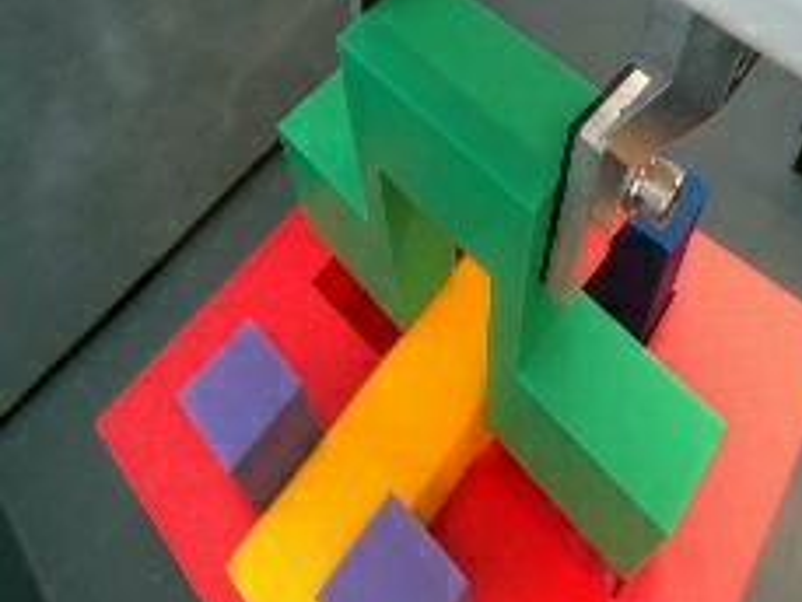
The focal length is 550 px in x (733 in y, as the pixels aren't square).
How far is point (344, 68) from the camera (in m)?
0.146
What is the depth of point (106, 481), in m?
0.283
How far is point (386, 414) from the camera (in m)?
0.199
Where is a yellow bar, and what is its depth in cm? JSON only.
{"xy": [386, 477], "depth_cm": 18.9}
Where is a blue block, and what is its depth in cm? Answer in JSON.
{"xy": [646, 260], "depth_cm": 19.8}
